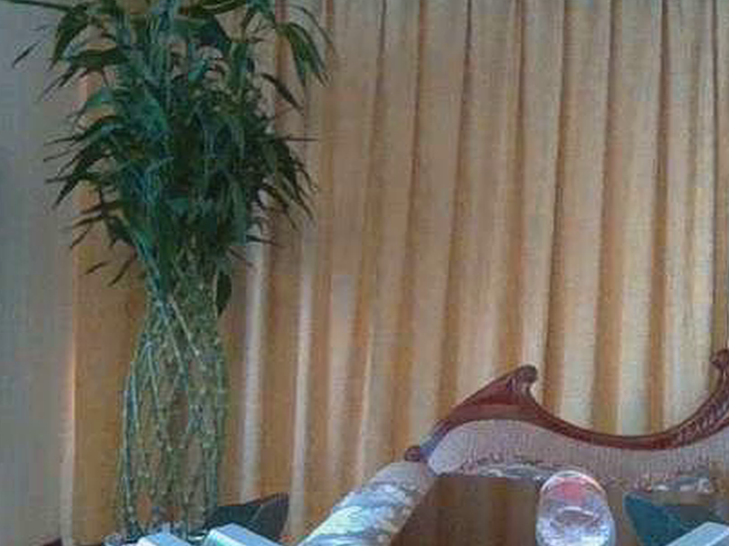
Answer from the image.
Question: Find the distance between the bottle near [576, 516] and the camera. Measure in feet. Tell me briefly.
Answer: About 1.9 ft from the camera.

Question: nearer the camera? pixel [274, 94] or pixel [483, 411]
Tell me briefly.
Answer: It's pixel [483, 411].

Question: Tell me how far it is between pixel [483, 411] and the bottle near [576, 516]. Measure in feet. Tell me briefly.
Answer: Around 4.9 ft.

Question: am i right that pixel [118, 396] is further from camera than pixel [149, 56]
Answer: Yes

Question: Pixel [174, 436] vs pixel [120, 414]: is the first one nearer the camera?
Answer: Yes

